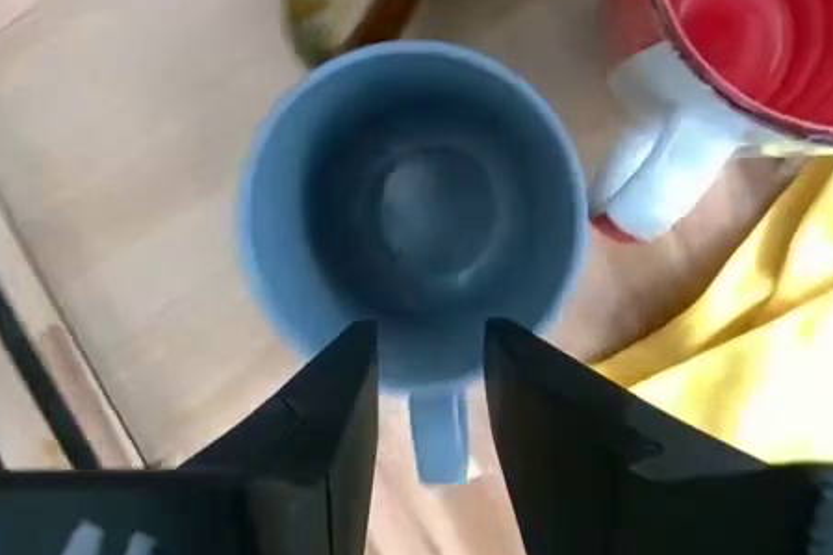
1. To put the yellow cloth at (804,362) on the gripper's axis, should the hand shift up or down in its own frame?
Down
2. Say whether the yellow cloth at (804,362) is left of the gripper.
No
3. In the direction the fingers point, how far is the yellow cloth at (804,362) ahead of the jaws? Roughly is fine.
18 centimeters
